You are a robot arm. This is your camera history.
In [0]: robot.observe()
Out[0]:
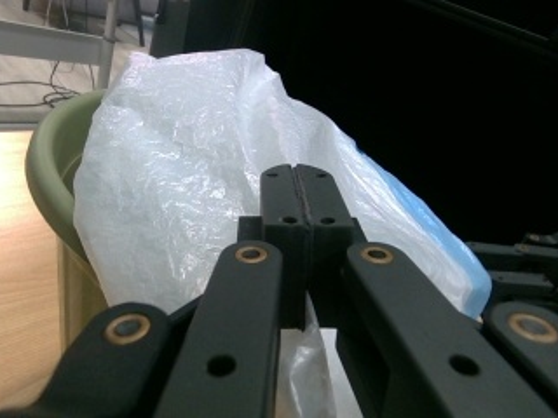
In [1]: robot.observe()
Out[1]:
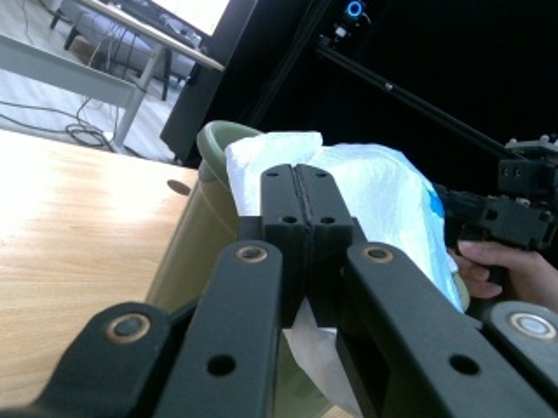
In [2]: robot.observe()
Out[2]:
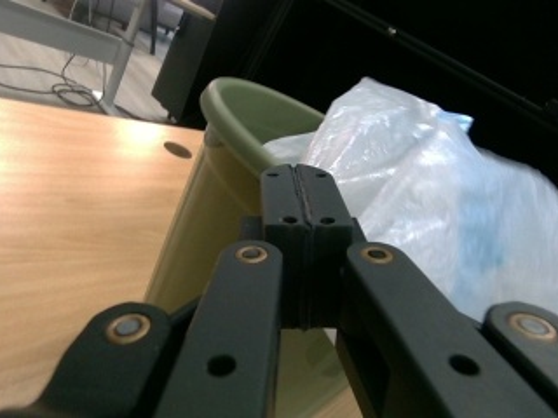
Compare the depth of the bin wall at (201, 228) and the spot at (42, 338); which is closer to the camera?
The bin wall at (201, 228)

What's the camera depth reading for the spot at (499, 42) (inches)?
46.4 in

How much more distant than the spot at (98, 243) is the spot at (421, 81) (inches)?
38.0 in

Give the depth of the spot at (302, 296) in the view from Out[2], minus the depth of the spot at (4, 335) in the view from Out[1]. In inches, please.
-6.9 in

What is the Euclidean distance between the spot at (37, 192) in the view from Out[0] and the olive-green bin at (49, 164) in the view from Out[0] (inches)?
0.5 in

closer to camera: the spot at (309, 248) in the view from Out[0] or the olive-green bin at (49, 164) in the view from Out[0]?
The spot at (309, 248) in the view from Out[0]

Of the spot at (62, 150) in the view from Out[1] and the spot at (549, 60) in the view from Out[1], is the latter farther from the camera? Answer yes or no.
Yes

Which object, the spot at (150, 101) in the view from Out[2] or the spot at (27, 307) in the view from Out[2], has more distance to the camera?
The spot at (150, 101) in the view from Out[2]

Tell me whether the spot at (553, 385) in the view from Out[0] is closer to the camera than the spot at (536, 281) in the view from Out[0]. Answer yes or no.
Yes

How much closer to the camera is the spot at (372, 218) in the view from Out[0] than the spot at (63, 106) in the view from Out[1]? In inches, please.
82.1 in

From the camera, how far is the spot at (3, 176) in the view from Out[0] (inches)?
16.7 in

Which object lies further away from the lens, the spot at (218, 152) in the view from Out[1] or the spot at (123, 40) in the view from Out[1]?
The spot at (123, 40) in the view from Out[1]

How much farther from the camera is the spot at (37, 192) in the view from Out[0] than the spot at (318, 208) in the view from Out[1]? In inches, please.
1.5 in

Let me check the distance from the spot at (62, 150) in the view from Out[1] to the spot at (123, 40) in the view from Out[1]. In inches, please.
97.3 in

